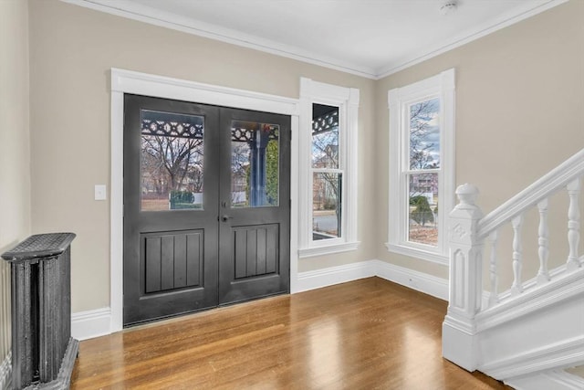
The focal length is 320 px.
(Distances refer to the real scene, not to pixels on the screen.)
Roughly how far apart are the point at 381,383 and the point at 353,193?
8.09 ft

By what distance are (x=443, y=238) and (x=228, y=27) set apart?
3.19 metres

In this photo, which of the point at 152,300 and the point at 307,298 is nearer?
the point at 152,300

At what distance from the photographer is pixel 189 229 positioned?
3113 mm

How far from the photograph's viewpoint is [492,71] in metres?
3.09

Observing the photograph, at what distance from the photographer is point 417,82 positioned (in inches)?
150

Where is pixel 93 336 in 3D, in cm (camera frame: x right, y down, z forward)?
(-165, 118, 268)

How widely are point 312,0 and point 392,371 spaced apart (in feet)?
9.60

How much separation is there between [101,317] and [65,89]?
1.91 metres

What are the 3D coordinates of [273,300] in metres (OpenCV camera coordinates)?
(-0.20, 1.16, 3.52)

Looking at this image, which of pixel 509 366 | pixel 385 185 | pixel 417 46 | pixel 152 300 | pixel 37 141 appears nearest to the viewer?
pixel 509 366

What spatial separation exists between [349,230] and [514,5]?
279 centimetres

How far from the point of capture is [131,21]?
2842mm

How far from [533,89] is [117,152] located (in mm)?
3646

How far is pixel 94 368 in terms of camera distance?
7.29 feet

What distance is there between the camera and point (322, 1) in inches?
107

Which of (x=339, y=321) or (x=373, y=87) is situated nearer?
(x=339, y=321)

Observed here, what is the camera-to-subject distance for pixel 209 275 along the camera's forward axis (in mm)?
3223

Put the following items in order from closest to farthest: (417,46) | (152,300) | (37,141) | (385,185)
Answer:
(37,141) < (152,300) < (417,46) < (385,185)

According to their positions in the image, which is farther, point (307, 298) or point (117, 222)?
point (307, 298)

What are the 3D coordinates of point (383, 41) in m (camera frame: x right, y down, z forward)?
(0.99, -1.66, 3.48)

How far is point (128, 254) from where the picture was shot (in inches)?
112

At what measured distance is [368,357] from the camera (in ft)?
7.75
